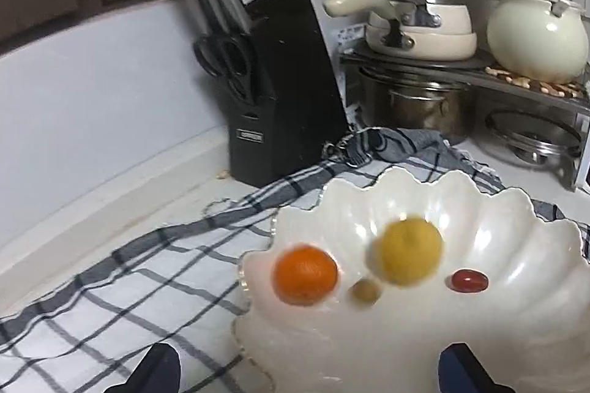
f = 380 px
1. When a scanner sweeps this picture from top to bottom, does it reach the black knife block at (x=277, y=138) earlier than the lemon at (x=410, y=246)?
Yes.
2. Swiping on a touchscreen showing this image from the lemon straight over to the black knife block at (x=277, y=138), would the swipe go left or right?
Left.
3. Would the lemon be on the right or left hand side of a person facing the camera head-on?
Left.
